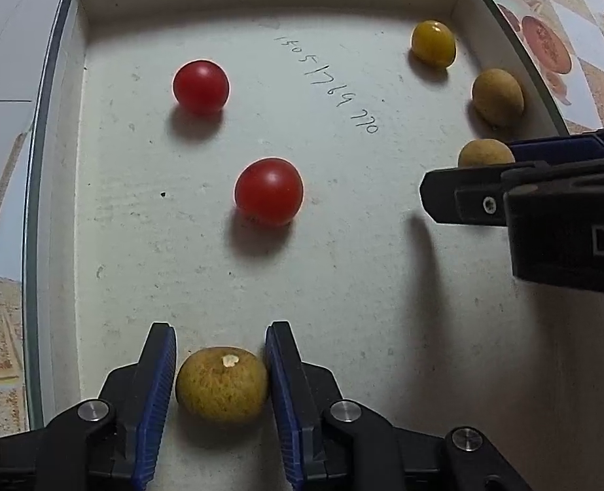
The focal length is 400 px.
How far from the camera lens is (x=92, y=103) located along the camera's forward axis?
0.147 metres

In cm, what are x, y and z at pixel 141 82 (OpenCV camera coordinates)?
(-6.7, -7.1, 15.3)

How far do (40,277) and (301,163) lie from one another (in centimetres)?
10.1

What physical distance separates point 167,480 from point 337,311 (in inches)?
3.24

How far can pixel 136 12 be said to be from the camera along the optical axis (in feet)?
0.527

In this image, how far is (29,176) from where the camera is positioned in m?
0.102

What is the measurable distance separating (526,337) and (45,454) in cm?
17.1

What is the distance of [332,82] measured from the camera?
0.549 feet

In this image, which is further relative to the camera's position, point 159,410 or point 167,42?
point 167,42

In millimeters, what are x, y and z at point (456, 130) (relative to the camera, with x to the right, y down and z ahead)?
(73, -51, 173)

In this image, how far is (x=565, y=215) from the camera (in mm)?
64

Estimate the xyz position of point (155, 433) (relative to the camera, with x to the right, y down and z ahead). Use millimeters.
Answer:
(-31, 43, 79)

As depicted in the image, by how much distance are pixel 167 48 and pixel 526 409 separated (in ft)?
0.731

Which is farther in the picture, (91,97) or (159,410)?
(91,97)

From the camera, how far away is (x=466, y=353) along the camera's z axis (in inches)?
5.64

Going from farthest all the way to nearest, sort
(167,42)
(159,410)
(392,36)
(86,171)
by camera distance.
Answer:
(392,36) → (167,42) → (86,171) → (159,410)

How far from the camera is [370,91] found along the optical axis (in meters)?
0.169

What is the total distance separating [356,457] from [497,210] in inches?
3.19

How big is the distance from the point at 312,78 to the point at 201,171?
0.066 meters

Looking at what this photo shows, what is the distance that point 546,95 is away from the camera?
0.502ft

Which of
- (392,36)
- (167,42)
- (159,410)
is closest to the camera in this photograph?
(159,410)

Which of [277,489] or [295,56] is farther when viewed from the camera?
[295,56]

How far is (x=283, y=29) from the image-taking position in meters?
0.173
